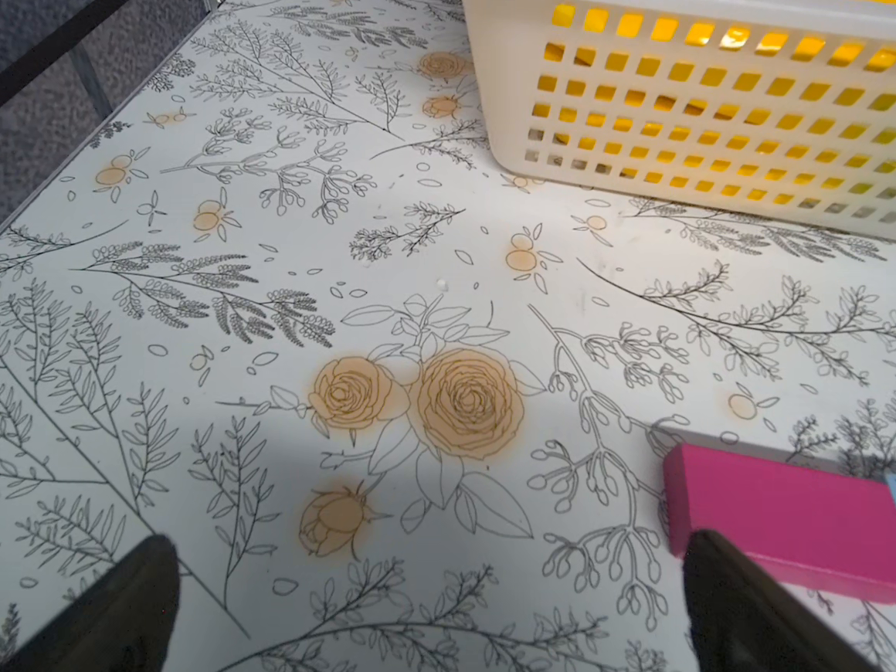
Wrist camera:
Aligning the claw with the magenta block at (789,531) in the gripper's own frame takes 0.103m right and 0.042m down.
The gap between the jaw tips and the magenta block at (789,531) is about 0.116m.
